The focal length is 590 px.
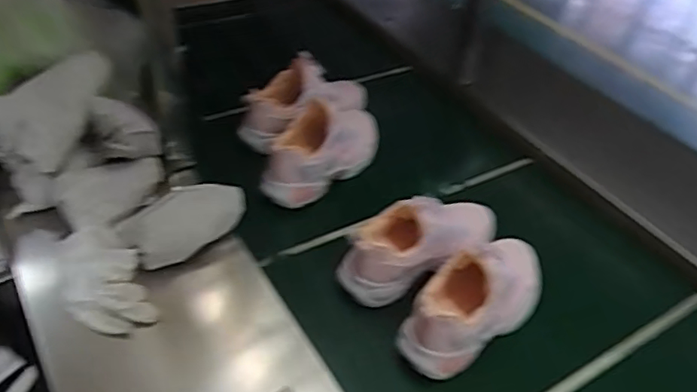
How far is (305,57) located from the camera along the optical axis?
2.845 ft

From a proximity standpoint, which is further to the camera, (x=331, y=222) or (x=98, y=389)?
(x=331, y=222)

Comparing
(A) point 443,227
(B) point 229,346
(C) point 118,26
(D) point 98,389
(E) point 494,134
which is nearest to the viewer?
(D) point 98,389

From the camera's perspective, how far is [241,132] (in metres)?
0.87

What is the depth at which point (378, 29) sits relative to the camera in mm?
1317

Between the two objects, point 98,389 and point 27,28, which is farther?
point 27,28

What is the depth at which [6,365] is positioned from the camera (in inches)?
36.80

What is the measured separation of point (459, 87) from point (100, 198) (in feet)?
2.12

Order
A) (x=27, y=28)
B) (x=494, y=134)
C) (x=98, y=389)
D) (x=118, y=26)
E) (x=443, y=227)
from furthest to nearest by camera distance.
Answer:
1. (x=494, y=134)
2. (x=118, y=26)
3. (x=27, y=28)
4. (x=443, y=227)
5. (x=98, y=389)

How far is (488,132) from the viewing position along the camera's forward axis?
100.5cm

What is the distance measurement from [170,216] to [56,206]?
0.14 metres

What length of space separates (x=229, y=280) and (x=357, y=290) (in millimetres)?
148

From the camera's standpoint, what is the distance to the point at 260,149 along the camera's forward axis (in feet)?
2.87

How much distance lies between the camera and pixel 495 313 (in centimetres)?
62.1

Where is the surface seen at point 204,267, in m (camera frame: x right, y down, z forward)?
(-0.166, 0.083, 0.678)

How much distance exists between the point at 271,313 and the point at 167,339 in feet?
0.37

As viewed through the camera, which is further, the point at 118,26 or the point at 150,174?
the point at 118,26

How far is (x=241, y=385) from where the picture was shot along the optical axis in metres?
0.62

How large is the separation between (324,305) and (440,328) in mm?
168

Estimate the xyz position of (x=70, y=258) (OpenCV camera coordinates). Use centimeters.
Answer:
(-30.3, 6.8, 64.1)

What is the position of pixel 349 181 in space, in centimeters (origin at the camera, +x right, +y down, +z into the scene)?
(0.2, -2.1, 85.5)

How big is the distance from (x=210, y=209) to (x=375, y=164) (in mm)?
286

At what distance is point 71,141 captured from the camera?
717mm
